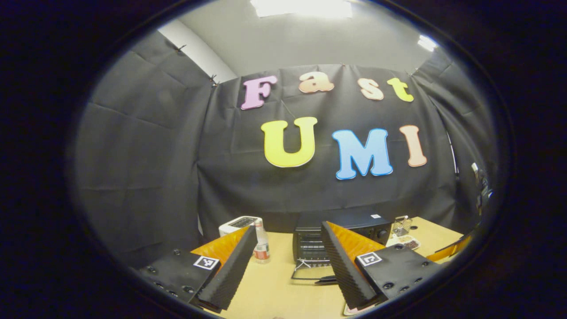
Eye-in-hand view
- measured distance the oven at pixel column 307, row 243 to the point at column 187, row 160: 34.8 in.
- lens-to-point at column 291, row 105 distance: 36.1 in.
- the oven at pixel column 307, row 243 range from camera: 17.8 in.
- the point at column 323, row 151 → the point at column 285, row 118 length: 14.0 in.
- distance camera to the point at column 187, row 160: 30.9 in.
